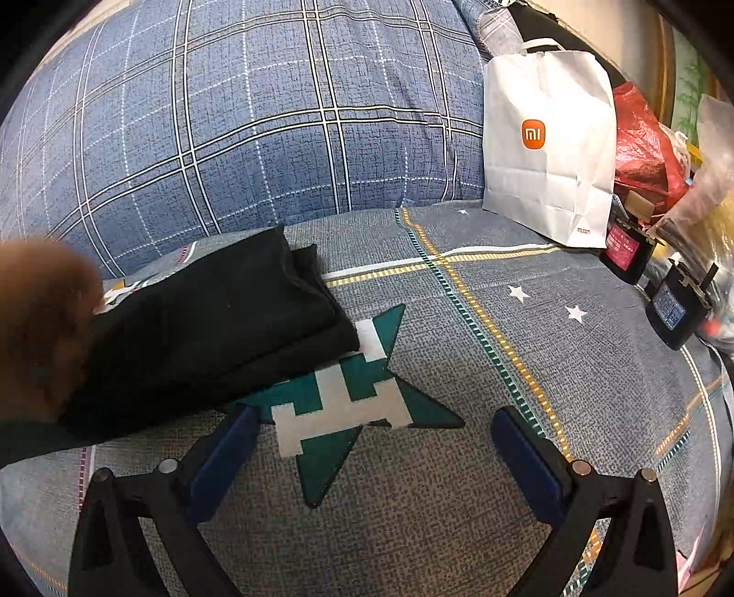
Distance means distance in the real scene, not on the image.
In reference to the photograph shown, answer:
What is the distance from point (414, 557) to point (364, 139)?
340mm

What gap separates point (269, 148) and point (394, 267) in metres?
0.185

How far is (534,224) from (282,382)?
282mm

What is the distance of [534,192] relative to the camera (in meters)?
0.231

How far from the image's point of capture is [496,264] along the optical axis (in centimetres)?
21.8

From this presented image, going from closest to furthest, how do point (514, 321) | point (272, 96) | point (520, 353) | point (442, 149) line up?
point (520, 353) < point (514, 321) < point (272, 96) < point (442, 149)

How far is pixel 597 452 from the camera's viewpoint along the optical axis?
98 millimetres

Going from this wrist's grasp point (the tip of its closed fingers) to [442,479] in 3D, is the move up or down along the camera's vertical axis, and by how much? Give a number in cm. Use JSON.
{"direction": "down", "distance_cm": 2.7}

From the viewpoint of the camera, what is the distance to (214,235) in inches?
10.75

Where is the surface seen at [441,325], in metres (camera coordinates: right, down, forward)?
(0.042, 0.001, 0.166)

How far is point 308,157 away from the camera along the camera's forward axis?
9.97 inches

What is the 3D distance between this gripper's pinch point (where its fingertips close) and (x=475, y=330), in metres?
0.078

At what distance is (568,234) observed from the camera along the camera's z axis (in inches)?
8.68

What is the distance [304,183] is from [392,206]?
11.1cm

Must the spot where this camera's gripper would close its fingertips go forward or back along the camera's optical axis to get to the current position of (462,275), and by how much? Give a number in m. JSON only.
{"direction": "forward", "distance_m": 0.075}

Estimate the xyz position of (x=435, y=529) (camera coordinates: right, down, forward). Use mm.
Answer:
(25, 79, 85)

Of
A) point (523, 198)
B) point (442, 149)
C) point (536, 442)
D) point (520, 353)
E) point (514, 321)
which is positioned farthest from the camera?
point (442, 149)

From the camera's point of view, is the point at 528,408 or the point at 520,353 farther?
the point at 520,353

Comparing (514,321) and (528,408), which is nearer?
(528,408)

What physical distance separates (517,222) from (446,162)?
4.50 inches

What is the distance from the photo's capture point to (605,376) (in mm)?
130

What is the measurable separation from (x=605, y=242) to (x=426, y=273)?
0.699 feet

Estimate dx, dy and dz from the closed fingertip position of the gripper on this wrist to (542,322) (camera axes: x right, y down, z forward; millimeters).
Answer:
(116, -38, 38)

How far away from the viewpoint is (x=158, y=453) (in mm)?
104

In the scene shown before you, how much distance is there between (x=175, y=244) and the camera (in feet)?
0.871

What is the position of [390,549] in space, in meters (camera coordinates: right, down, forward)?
(0.007, 0.084, 0.081)

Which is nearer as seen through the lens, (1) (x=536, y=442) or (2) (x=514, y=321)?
(1) (x=536, y=442)
